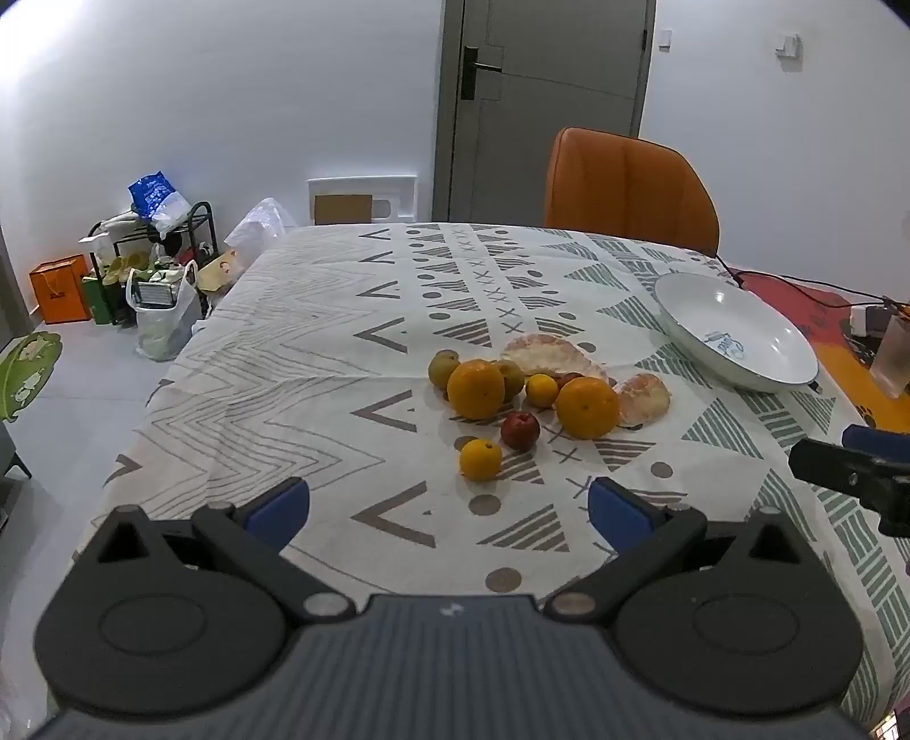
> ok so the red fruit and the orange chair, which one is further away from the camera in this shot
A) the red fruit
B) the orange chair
B
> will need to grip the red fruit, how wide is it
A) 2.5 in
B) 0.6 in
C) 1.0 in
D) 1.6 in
C
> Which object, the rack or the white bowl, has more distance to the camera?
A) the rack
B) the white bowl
A
